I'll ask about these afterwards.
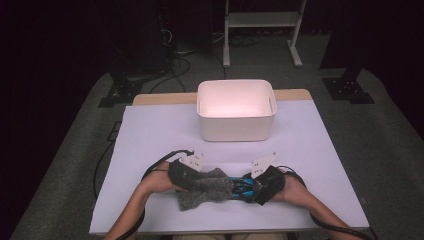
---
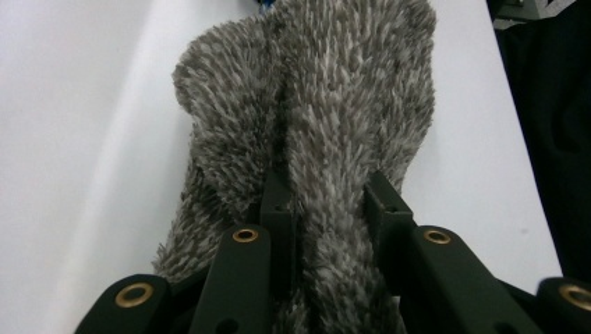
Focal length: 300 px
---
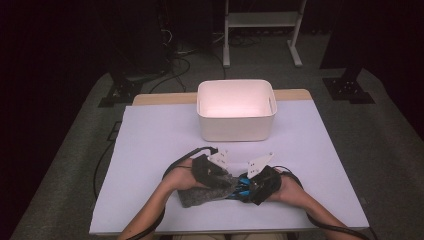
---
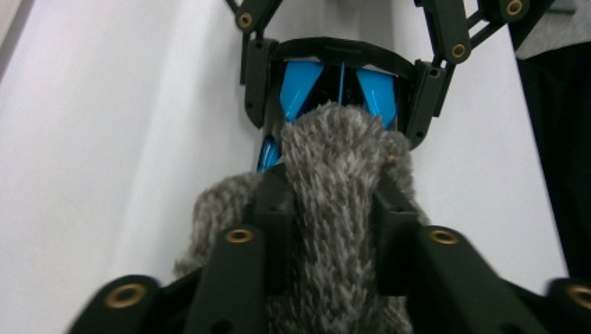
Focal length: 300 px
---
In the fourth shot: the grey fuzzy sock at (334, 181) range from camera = 3.1 inches
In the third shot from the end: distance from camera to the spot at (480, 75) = 6.9 inches
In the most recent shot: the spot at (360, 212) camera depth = 3.0 inches
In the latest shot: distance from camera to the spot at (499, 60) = 7.1 inches
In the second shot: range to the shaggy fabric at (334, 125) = 3.2 inches
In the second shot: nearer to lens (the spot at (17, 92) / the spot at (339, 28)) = the spot at (339, 28)
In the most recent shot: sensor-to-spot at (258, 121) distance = 5.7 inches
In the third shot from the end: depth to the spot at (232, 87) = 3.7 inches
